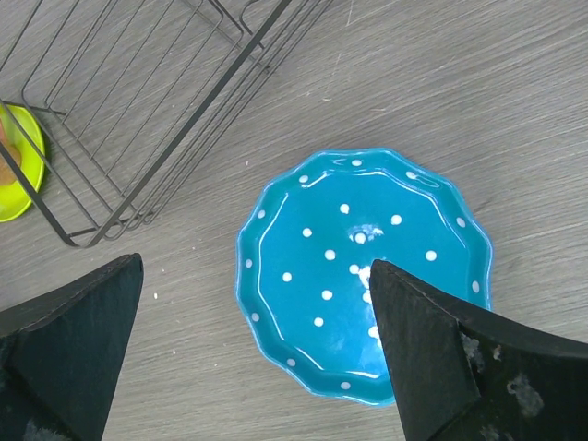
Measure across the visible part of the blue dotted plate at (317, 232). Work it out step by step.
True size: about 19.5 cm
Edges: (265, 356), (446, 180)
Size in the image = sqrt((446 - 265)^2 + (356 - 180)^2) = 252 px
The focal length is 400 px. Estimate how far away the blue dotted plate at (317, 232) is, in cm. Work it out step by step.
Depth = focal length * true size / size in the image = 400 * 19.5 / 252 = 31.0 cm
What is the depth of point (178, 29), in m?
0.423
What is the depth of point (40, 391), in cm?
8.3
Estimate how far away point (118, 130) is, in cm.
44.9
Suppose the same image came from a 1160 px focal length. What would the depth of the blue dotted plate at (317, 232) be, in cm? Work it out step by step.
Depth = focal length * true size / size in the image = 1160 * 19.5 / 252 = 89.8 cm
